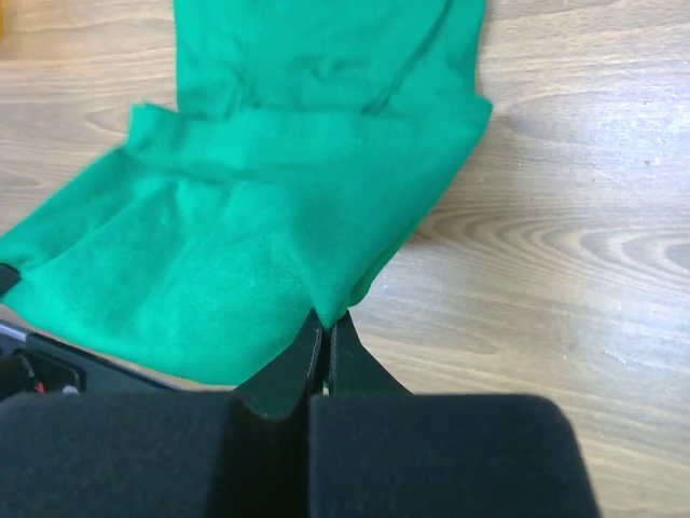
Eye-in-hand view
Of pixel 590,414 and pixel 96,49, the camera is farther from pixel 96,49.
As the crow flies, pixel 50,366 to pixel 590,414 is 21.4 in.
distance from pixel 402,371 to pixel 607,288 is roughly 5.6 in
